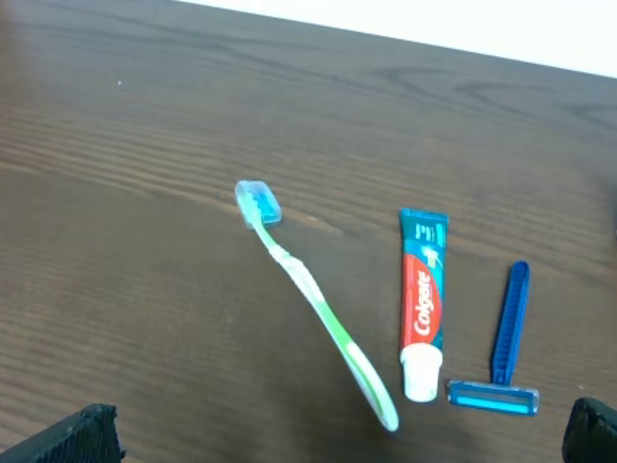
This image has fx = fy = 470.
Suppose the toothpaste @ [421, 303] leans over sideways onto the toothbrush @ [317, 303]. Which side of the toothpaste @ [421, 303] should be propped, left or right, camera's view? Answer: left
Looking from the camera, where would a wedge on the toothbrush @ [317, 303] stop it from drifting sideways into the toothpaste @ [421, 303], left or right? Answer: right
